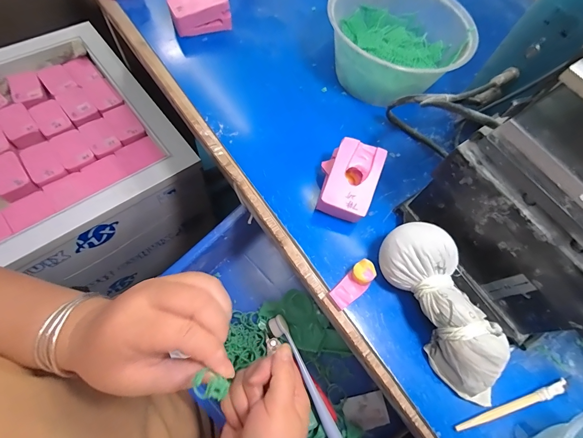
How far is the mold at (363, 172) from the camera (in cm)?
30.2
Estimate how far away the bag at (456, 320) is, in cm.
25.3
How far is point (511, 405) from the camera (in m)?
0.244
